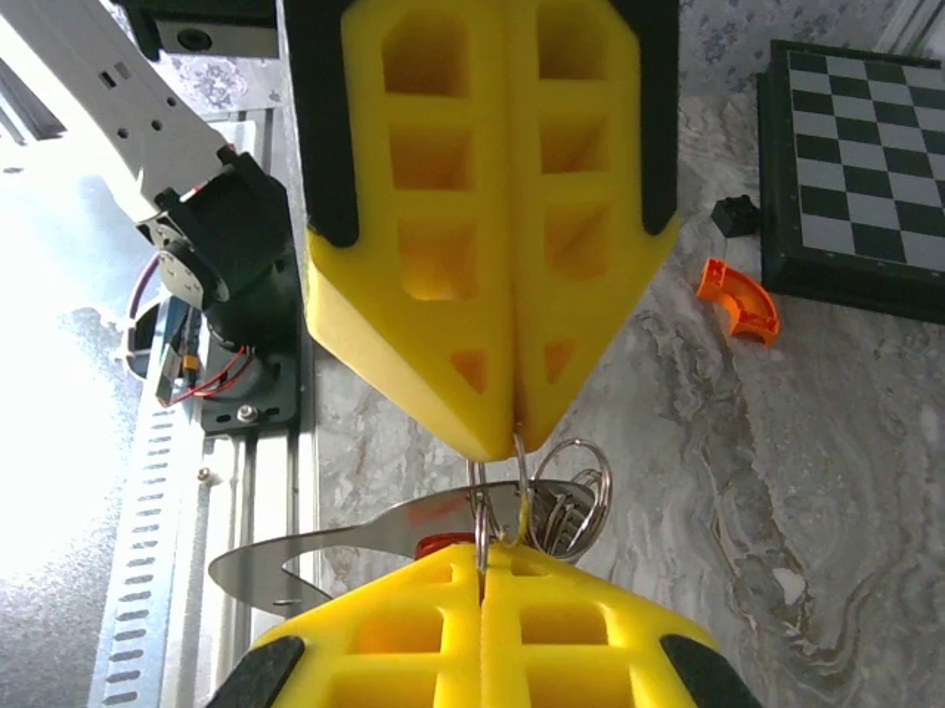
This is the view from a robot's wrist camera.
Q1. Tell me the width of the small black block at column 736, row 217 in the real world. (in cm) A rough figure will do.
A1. Roughly 4 cm.

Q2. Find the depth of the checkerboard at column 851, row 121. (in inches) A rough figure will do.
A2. Roughly 22 in.

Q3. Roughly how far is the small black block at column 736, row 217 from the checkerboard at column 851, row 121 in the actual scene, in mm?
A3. Roughly 179 mm.

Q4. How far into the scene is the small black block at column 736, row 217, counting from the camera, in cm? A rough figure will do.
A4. Roughly 53 cm.

